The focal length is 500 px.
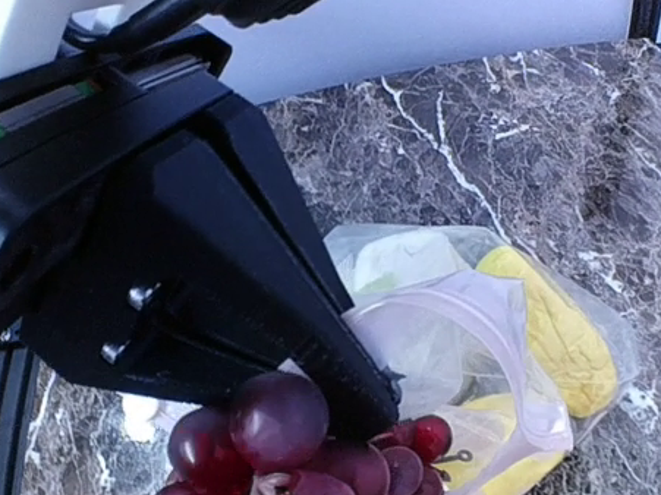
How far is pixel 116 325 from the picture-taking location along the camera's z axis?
0.09 metres

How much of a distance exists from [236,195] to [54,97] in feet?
0.12

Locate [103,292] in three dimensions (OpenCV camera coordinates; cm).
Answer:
(-4.2, 0.8, 8.7)

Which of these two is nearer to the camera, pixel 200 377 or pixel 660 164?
pixel 200 377

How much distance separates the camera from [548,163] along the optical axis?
16.20 inches

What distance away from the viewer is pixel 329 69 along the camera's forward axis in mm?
551

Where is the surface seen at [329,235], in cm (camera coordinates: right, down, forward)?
(-0.1, -0.9, 38.3)

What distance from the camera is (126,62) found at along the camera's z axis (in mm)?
91

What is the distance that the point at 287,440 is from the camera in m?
0.09

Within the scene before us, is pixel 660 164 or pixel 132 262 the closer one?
pixel 132 262

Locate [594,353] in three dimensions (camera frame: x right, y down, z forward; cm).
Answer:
(15.3, 5.9, 25.9)

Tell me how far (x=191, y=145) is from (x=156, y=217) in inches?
0.63

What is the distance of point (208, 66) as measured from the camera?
0.13 metres

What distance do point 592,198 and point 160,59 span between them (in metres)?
0.38

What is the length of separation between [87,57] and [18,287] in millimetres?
47

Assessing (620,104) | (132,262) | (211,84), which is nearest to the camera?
(132,262)

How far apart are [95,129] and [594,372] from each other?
0.28 metres

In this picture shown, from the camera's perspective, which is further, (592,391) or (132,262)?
(592,391)

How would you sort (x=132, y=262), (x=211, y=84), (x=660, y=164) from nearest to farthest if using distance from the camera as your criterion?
(x=132, y=262)
(x=211, y=84)
(x=660, y=164)

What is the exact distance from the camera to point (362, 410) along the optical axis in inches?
4.20

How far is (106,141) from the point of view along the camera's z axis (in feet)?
0.24

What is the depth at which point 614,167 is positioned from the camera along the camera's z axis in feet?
1.30

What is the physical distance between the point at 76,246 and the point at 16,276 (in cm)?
1.6
